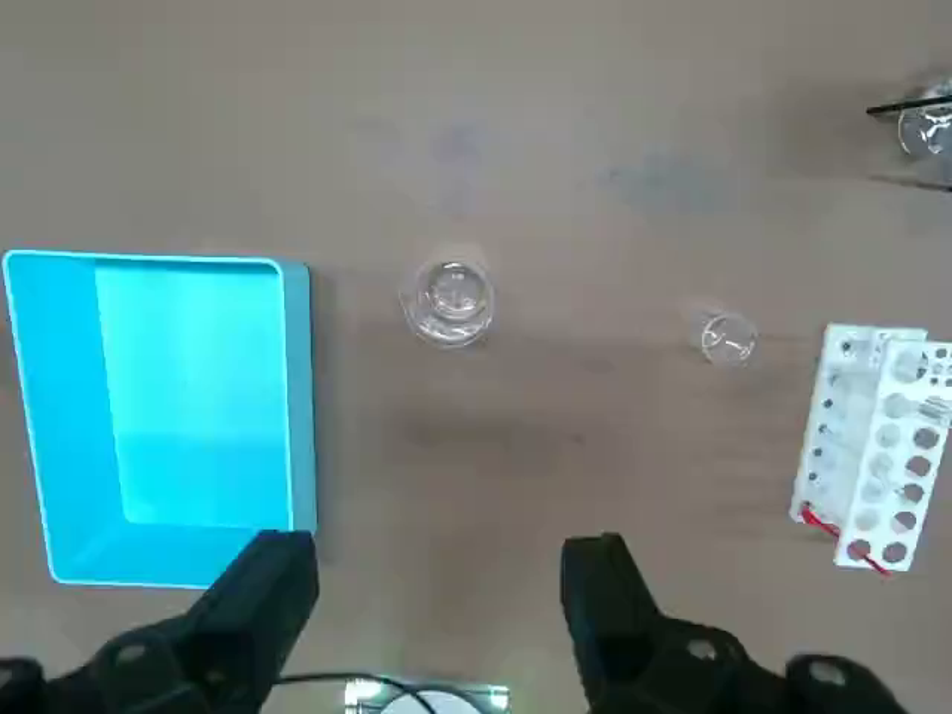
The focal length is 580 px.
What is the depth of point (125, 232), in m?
0.58
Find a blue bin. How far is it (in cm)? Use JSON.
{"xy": [298, 403], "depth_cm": 56.2}
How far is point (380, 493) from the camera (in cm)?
64.5
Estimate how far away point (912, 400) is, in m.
0.51
